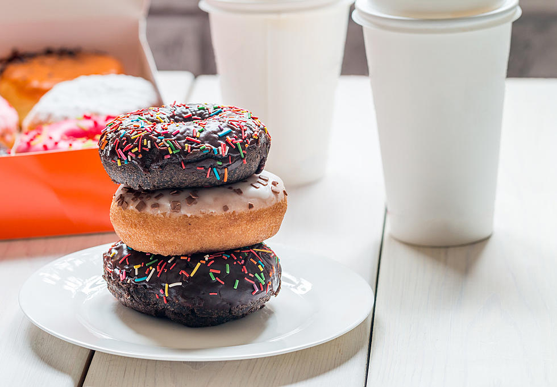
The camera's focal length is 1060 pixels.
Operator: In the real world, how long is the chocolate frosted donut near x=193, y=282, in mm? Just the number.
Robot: 89
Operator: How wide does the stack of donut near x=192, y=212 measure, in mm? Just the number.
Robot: 88
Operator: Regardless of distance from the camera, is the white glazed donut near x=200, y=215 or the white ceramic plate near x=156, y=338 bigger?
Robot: white ceramic plate
